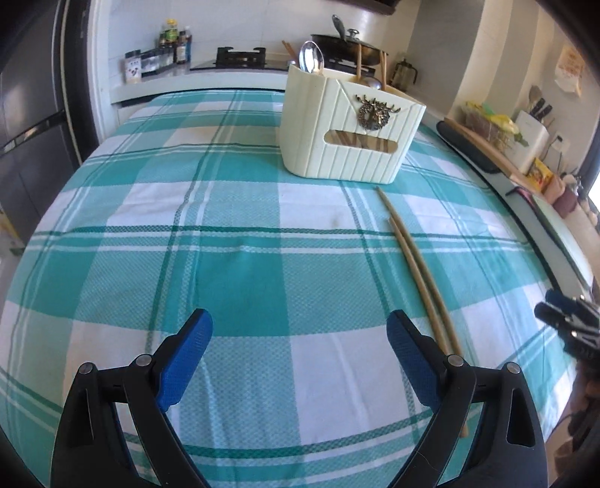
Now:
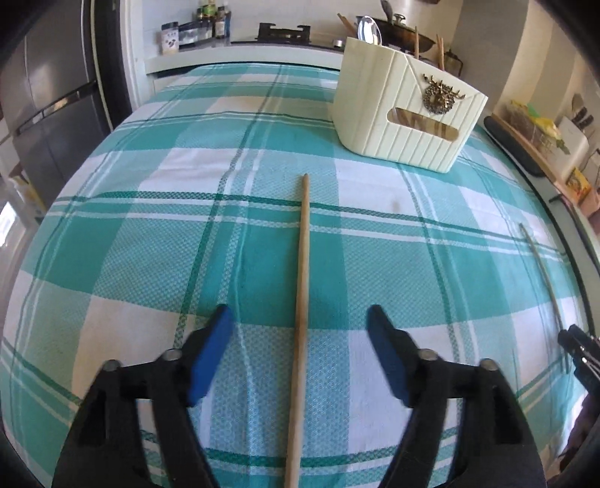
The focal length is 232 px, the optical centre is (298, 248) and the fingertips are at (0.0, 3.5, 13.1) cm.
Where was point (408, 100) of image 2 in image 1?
[343, 121]
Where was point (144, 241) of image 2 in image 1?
[115, 271]
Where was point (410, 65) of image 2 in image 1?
[342, 88]
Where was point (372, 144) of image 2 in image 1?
[313, 166]
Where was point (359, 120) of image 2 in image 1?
[299, 145]
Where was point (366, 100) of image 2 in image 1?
[304, 126]
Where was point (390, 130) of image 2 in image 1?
[329, 151]
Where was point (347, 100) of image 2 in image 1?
[288, 127]
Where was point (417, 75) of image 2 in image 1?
[350, 97]
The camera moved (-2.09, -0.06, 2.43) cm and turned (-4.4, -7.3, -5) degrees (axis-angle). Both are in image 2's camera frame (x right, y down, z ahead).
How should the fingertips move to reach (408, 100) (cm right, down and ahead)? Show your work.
Same point in image 1: (343, 121)
Lens distortion: too large to triangulate
Depth by eye ≈ 17.4 cm
Right of the camera ≈ 10.8 cm
Down from the camera ≈ -14.4 cm
From the fingertips = (right, down, depth) - fingertips = (10.8, -14.4, 17.4) - (0.0, 3.5, 13.1) = (10.8, -17.9, 4.3) cm
Would closing now pinch that exact spot? no
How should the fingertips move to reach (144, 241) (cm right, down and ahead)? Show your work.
Same point in image 1: (115, 271)
Lens distortion: too large to triangulate
Depth by eye ≈ 14.4 cm
Right of the camera ≈ -11.3 cm
Down from the camera ≈ -0.5 cm
From the fingertips = (right, down, depth) - fingertips = (-11.3, -0.5, 14.4) - (0.0, 3.5, 13.1) = (-11.3, -4.0, 1.3) cm
Would closing now pinch that exact spot? no
